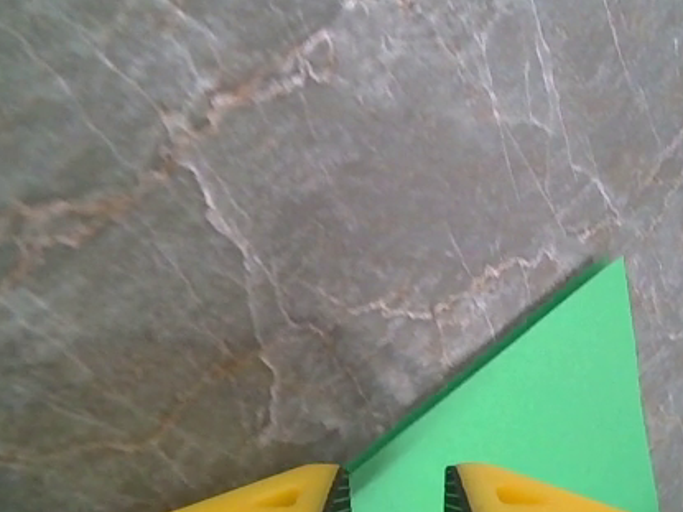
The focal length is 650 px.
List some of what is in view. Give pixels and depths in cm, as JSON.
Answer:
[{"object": "green sheet", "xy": [527, 417], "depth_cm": 12.1}]

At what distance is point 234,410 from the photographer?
8.6 cm

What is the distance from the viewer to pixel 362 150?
0.094m

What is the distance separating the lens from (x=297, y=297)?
90 mm

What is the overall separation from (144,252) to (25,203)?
0.044 ft

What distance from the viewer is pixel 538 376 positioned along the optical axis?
0.401ft

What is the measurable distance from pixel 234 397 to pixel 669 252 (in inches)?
4.52

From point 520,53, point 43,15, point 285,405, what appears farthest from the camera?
point 520,53

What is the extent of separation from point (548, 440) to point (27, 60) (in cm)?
10.9

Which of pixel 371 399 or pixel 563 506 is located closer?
pixel 563 506

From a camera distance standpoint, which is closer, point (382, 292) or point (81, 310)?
point (81, 310)

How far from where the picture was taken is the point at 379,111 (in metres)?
0.096

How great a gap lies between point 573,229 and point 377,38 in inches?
2.32

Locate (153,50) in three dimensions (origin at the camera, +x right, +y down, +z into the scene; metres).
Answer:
(-0.021, -0.024, 0.076)

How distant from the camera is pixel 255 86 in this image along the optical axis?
8.3cm

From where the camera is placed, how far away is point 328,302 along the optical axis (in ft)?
0.306

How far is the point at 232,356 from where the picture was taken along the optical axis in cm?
8.5

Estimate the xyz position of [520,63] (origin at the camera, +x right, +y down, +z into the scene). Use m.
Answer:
(0.032, -0.034, 0.113)
